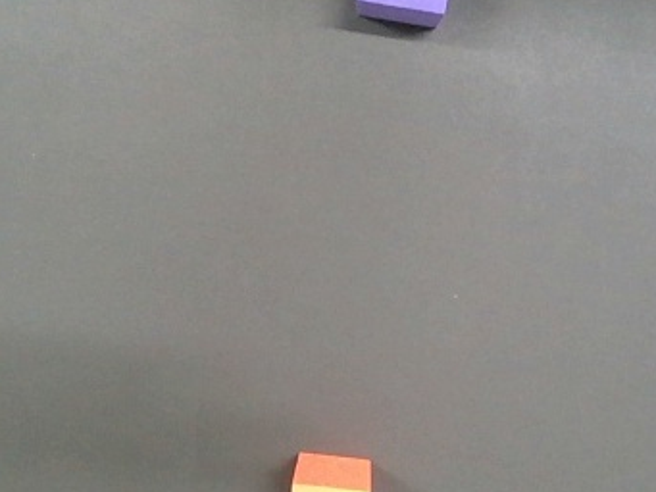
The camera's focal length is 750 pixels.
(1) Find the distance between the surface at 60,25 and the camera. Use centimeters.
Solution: Its depth is about 58.9cm.
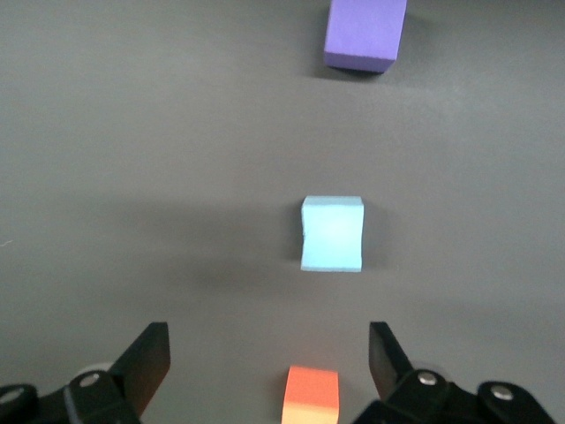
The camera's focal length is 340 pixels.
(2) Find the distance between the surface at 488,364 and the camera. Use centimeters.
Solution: Its depth is about 39.8cm.
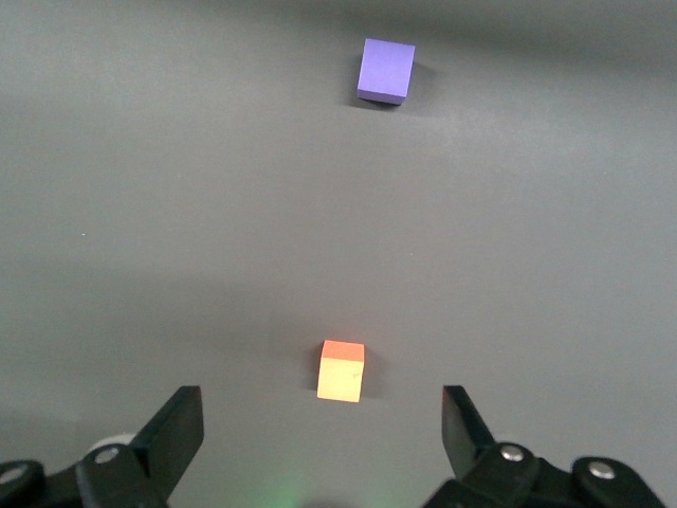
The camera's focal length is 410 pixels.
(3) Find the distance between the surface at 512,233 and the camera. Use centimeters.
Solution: Its depth is about 58.8cm.
